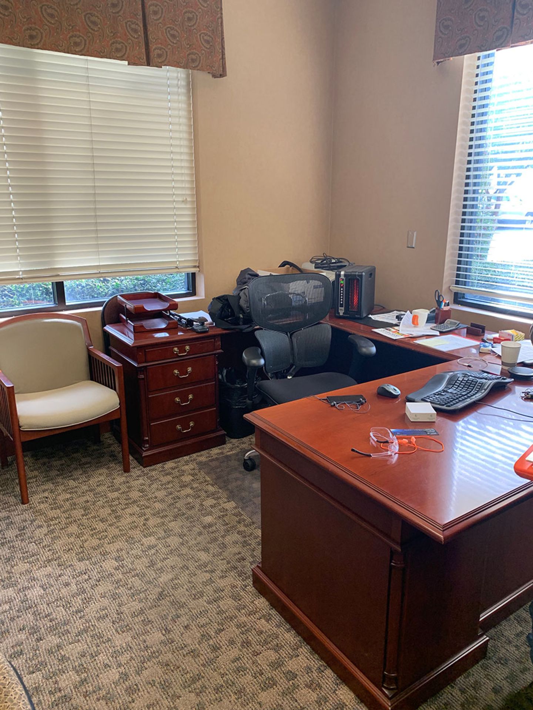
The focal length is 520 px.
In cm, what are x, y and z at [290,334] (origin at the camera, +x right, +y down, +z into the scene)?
(13, -11, 285)

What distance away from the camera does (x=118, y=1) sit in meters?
2.77

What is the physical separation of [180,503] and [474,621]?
57.5 inches

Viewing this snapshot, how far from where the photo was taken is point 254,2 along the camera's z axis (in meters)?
3.32

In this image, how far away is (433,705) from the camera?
1.54 m

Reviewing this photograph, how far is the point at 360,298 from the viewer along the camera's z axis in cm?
324

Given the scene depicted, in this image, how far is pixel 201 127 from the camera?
130 inches

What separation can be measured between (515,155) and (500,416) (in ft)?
5.85

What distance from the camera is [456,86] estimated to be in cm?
298

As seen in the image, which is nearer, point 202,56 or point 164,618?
point 164,618

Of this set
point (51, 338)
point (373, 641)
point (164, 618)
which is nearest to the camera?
point (373, 641)

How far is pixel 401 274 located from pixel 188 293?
58.1 inches

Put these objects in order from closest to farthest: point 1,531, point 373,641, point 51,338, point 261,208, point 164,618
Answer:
point 373,641, point 164,618, point 1,531, point 51,338, point 261,208

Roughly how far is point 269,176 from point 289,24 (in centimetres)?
100

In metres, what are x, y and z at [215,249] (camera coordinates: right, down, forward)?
(-0.35, -0.73, 3.54)

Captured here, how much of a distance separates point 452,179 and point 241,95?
1481 mm

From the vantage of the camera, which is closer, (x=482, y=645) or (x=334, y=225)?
(x=482, y=645)

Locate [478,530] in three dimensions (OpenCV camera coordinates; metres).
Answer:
(0.62, 0.52, 1.51)

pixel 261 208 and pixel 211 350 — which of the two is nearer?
pixel 211 350

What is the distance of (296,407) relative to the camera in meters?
1.88

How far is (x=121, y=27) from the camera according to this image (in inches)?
111

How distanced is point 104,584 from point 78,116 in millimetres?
2494

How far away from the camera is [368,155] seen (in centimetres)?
362
